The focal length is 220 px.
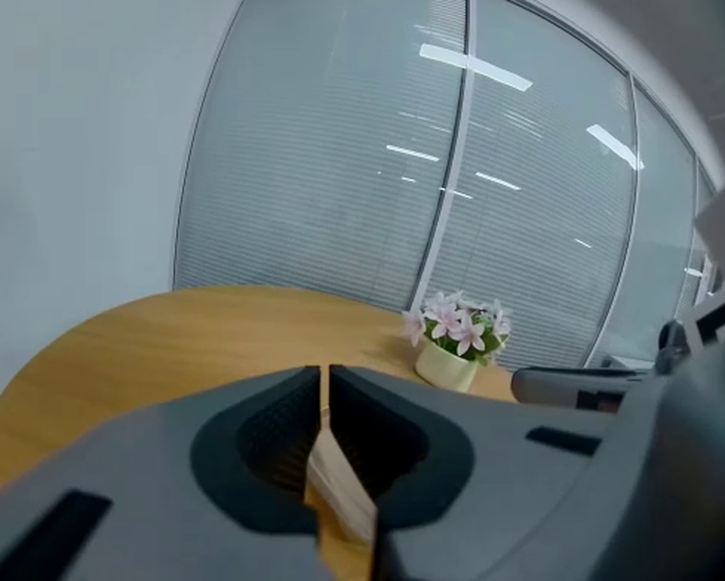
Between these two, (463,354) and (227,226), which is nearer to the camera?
(463,354)

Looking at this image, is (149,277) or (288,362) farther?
(149,277)

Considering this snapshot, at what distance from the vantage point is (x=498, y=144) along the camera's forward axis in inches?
27.32

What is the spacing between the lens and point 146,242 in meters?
0.656

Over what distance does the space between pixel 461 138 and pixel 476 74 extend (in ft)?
0.980

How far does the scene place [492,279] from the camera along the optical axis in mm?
855

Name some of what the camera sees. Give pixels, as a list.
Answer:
- tub (338,482)

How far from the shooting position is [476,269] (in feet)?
2.758

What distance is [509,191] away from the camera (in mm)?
751

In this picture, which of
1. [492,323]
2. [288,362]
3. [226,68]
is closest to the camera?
[288,362]

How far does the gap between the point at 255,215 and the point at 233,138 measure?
334 mm

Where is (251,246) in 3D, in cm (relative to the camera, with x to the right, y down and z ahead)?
(-43.4, -16.7, 79.3)

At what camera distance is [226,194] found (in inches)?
28.56

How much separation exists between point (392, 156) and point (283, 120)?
1.400 ft

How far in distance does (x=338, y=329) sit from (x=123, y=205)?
93.4 centimetres

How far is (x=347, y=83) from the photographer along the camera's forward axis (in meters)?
0.614

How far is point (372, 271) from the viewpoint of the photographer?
0.836 m

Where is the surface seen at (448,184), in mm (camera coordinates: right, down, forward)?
(318, -369, 736)
